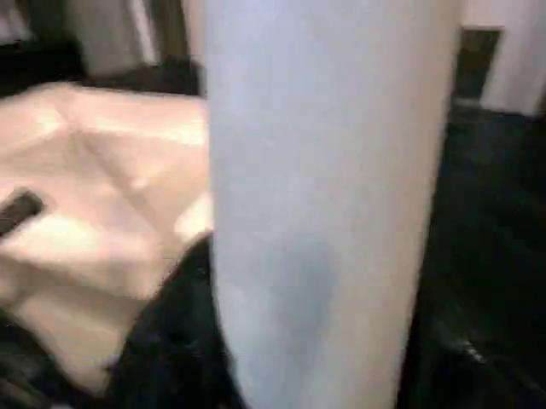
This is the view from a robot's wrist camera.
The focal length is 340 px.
- what depth is pixel (375, 95) at
Give it in millimeters.
= 53
- what depth is the leg located at (324, 196) at
Give it in millimeters.
= 59
- what depth is pixel (363, 119) at
Give it in millimeters.
= 54
